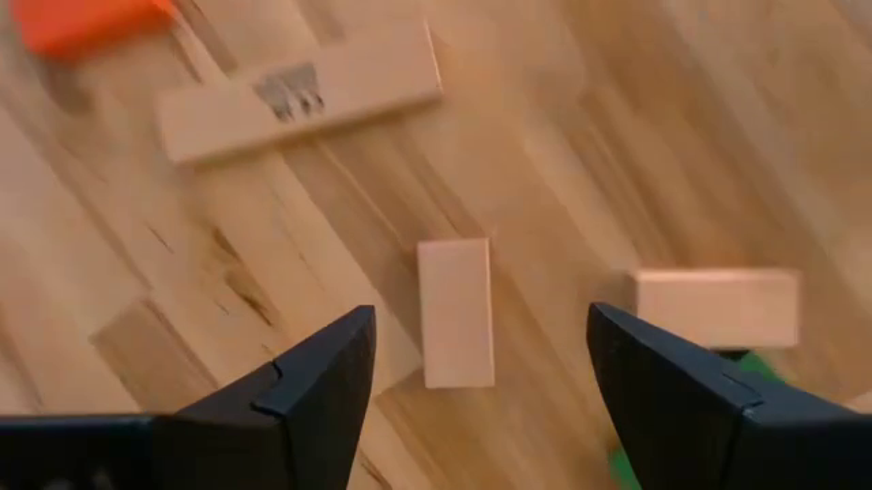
Pushing the long tan bar @ (297, 93) in a straight line until it touches the short tan block @ (457, 312): which way does the long tan bar @ (297, 93) travel in the camera's view, right or left? Answer: right
On the horizontal interval spanning the centers of the short tan block @ (457, 312) and the long tan bar @ (297, 93), which end, left or right, is the short tan block @ (457, 312) at? Answer: right
A caption banner slides in from one edge of the photo. From which edge, top or bottom, must it come to cover the short tan block @ (457, 312) before the long tan bar @ (297, 93)? Answer: bottom
